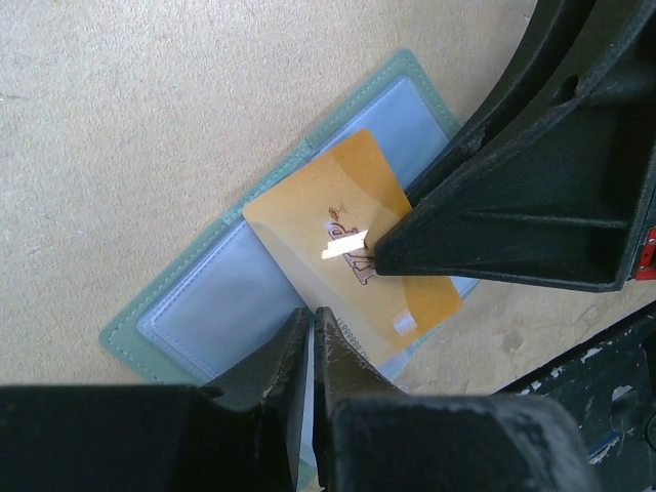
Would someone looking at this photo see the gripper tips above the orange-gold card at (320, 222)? nope
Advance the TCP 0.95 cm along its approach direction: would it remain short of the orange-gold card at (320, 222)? yep
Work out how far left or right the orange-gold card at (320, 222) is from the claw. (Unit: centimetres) 0.4 cm to the right
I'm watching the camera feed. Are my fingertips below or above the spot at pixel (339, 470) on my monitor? above
